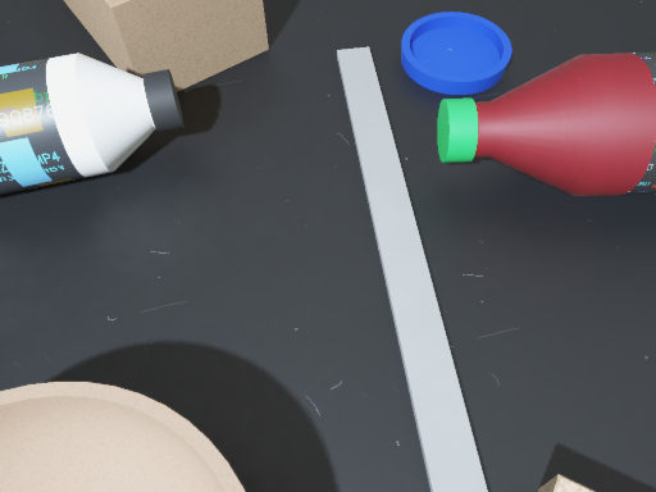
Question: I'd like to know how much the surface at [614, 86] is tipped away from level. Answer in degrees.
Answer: approx. 14°

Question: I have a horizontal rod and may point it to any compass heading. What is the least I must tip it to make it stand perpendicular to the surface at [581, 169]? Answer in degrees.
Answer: approx. 5°

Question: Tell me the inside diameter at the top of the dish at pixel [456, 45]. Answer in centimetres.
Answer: approx. 6 centimetres

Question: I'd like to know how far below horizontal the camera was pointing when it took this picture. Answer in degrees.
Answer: approx. 56°

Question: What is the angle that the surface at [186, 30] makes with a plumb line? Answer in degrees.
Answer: approx. 0°

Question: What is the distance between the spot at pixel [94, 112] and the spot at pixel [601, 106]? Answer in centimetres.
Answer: approx. 23 centimetres

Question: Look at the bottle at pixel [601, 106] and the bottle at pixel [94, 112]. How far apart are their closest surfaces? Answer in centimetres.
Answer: approx. 13 centimetres

